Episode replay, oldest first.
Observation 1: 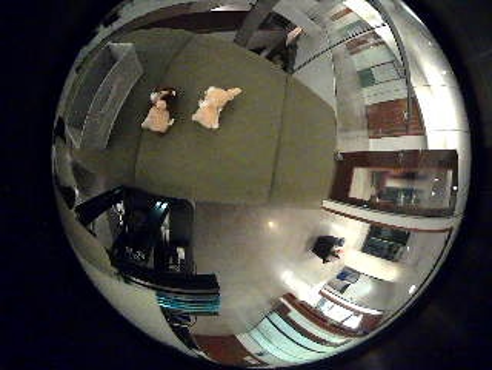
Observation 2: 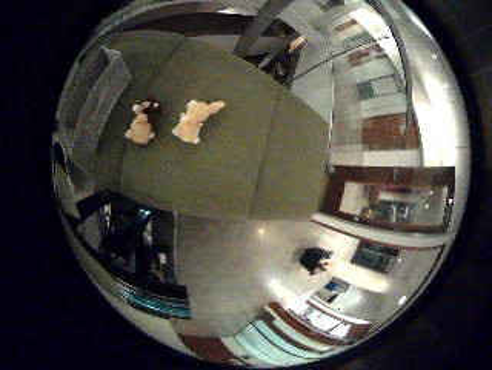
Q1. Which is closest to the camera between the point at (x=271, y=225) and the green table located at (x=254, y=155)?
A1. The green table located at (x=254, y=155).

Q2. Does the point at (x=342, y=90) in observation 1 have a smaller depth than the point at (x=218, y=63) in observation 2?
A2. No.

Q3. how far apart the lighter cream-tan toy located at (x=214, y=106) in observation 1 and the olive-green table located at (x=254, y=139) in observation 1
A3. 215 millimetres.

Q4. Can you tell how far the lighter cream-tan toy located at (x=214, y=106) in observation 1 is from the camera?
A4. 322 millimetres.

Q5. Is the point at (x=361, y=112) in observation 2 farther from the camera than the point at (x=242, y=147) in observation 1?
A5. Yes.

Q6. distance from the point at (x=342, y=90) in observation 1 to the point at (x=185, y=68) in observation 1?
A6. 2794 millimetres.

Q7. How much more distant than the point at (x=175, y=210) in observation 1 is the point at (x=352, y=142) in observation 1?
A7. 1236 millimetres.

